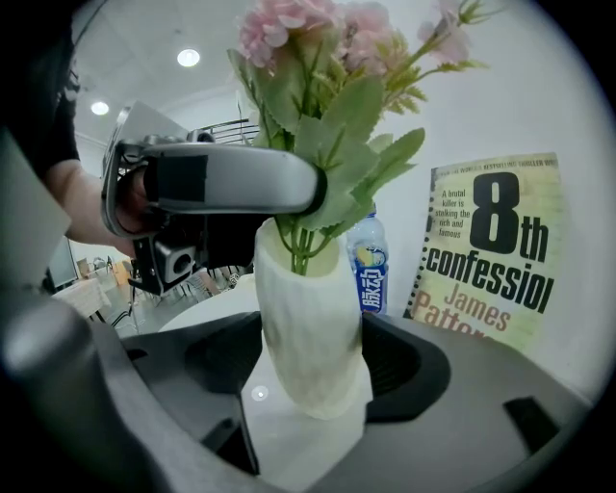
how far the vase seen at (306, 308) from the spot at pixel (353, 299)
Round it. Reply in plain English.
Somewhere around 3 centimetres.
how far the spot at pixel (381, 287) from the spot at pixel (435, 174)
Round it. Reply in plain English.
Somewhere around 19 centimetres.
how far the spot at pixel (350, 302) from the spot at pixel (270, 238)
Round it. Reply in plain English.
Somewhere around 6 centimetres.
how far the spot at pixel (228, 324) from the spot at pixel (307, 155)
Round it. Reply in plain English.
Somewhere around 9 centimetres.
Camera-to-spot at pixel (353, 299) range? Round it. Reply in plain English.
That's 8 centimetres.
